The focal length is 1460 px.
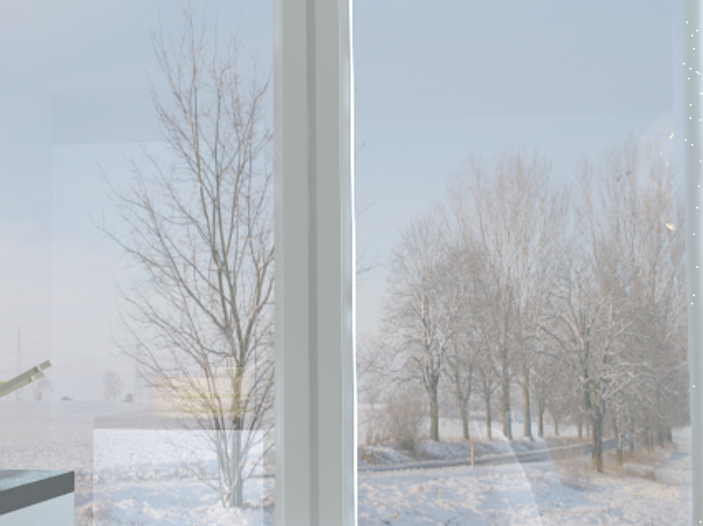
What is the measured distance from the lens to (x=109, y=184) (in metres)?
3.98

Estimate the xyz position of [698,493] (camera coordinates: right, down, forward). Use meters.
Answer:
(0.83, 0.55, 3.65)

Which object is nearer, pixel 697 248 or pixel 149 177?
pixel 697 248

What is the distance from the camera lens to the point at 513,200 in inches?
152

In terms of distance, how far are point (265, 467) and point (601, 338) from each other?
3.06 feet

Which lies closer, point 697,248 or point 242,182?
point 697,248

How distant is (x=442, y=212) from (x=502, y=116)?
0.30m

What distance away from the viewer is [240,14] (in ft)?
13.0

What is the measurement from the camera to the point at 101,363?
3956 mm

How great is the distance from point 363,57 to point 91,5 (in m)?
0.78

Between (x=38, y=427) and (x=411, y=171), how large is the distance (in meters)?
1.23

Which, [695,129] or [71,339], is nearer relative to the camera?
[695,129]

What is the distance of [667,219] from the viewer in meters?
3.83

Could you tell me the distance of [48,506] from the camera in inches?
104

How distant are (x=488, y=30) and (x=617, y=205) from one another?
57 centimetres

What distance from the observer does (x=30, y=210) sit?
4.00 m

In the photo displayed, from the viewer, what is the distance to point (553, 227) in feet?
12.6

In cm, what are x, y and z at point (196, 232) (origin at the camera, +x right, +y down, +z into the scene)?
(-42, -8, 395)

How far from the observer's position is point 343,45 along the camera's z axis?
154 inches

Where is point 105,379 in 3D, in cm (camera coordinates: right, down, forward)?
(-67, 32, 395)

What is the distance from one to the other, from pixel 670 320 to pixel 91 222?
1548 mm
